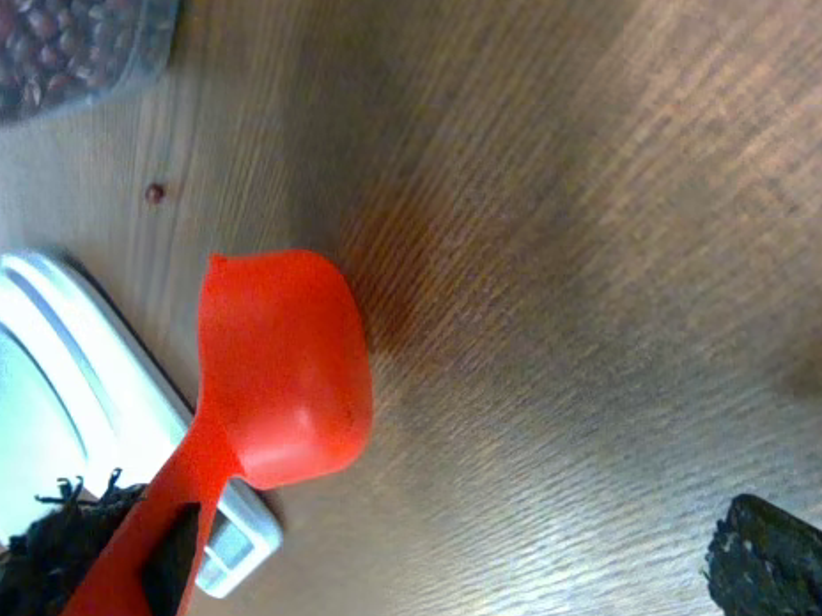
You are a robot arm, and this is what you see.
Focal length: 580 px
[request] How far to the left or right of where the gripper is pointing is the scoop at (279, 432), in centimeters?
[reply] Left 4.0 centimeters
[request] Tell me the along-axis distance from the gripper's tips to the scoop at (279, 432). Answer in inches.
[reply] Approximately 1.5 inches
